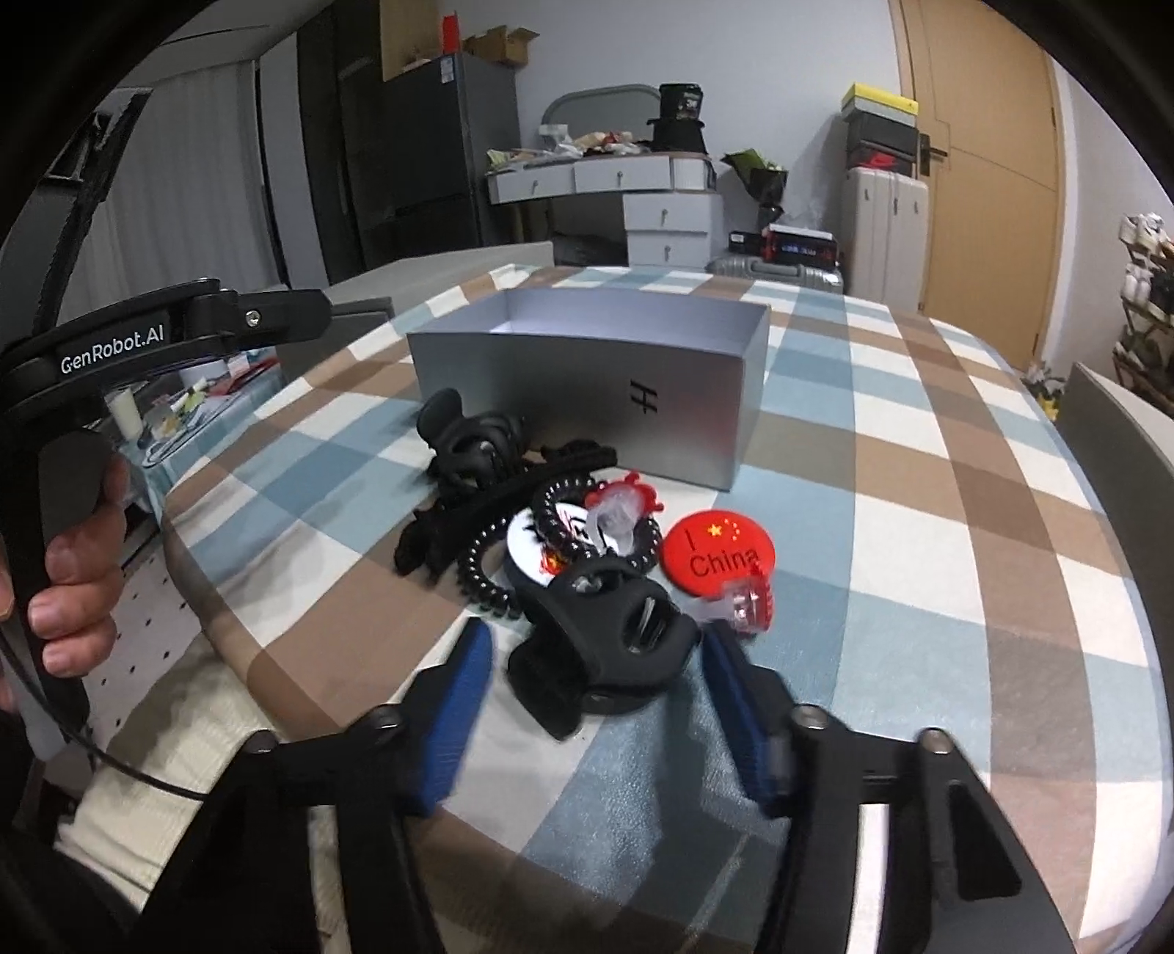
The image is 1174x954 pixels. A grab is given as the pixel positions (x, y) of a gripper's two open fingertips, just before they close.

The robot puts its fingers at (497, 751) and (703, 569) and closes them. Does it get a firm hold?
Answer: Yes

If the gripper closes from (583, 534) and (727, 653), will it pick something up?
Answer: No

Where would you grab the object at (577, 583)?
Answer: [[519, 722], [682, 585]]

